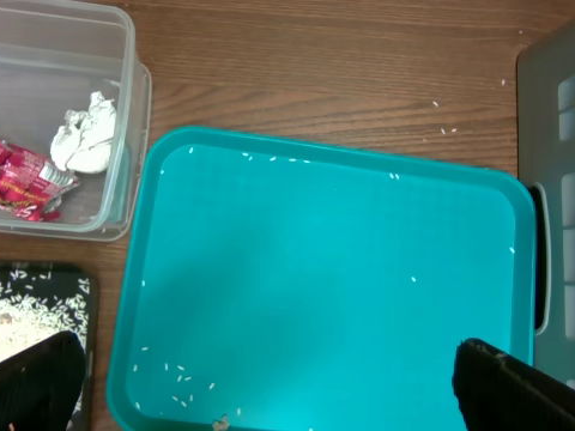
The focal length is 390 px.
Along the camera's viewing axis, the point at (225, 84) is 42.0 centimetres out.
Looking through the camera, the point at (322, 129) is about 42.5 centimetres away.
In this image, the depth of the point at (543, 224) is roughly 40.7 centimetres.
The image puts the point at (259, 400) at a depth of 37.7 centimetres.
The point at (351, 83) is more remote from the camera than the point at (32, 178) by 7.2 centimetres.
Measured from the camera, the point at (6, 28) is 34.0 centimetres away.
